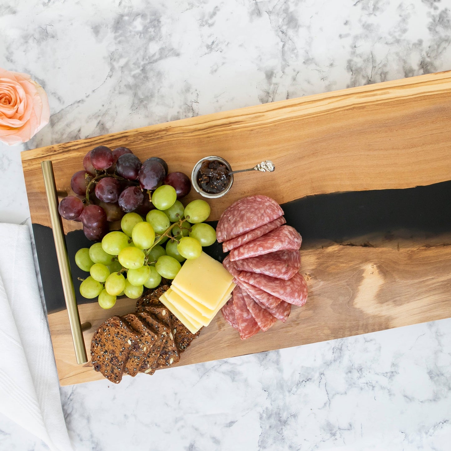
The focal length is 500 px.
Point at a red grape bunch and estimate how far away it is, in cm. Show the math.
Location: (116, 188)
Edge pixels: (58, 208), (182, 173)
Apparent size = sqrt((182 - 58)^2 + (208 - 173)^2) = 129 px
True size ≈ 12.7 cm
Distance from the camera = focal length * true size / apparent size = 500 * 12.7 / 129 = 49.2 cm
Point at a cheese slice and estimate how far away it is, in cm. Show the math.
Location: (199, 305)
Edge pixels: (180, 306), (229, 298)
Apparent size = sqrt((229 - 180)^2 + (306 - 298)^2) = 50 px
True size ≈ 5.0 cm
Distance from the camera = focal length * true size / apparent size = 500 * 5.0 / 50 = 50.0 cm
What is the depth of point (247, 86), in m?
0.564
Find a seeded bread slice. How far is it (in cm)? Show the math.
Location: (111, 347)
Edge pixels: (107, 378), (116, 316)
Apparent size = sqrt((116 - 107)^2 + (378 - 316)^2) = 63 px
True size ≈ 6.3 cm
Distance from the camera = focal length * true size / apparent size = 500 * 6.3 / 63 = 50.0 cm
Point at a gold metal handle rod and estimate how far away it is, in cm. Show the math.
Location: (64, 263)
Edge pixels: (46, 160), (82, 362)
Apparent size = sqrt((82 - 46)^2 + (362 - 160)^2) = 205 px
True size ≈ 19.5 cm
Distance from the camera = focal length * true size / apparent size = 500 * 19.5 / 205 = 47.6 cm
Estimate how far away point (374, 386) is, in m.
0.569
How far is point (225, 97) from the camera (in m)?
0.565
